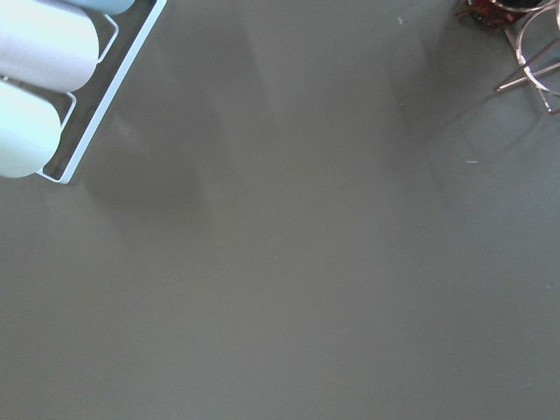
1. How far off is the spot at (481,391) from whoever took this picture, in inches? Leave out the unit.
15.3
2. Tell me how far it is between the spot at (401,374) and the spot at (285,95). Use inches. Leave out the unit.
11.8
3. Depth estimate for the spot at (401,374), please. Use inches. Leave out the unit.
15.5
